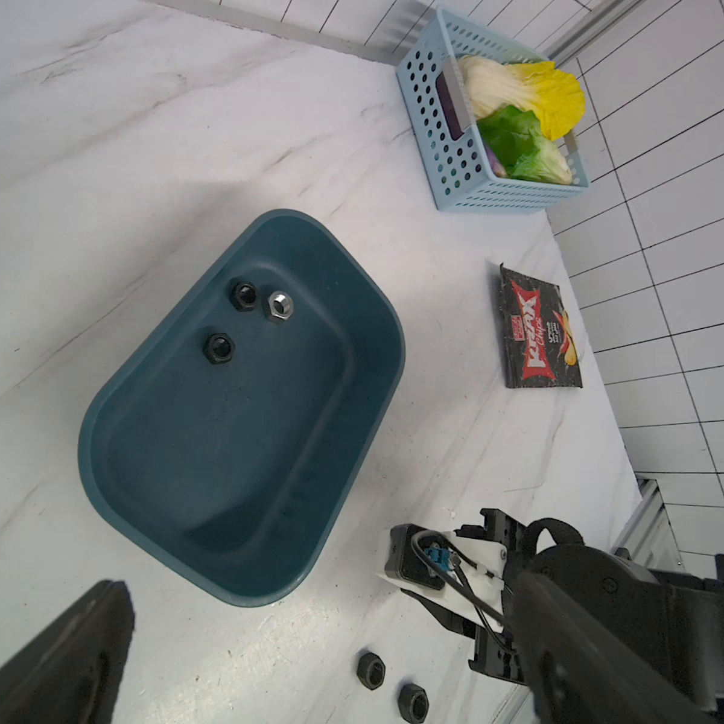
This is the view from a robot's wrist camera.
Moving your eyes downward from the top of the picture, which do you hit first: the black nut at pixel (372,670) or the silver nut at pixel (280,305)?
Answer:
the silver nut
When laying out callouts, which side of the black nut at pixel (372,670), left or right, is nearer the gripper?
Answer:
left
Picture a shutter sliding down over the image from the top. Which gets covered first: the black nut at pixel (372,670) or the silver nut at pixel (280,305)?
Answer:
the silver nut
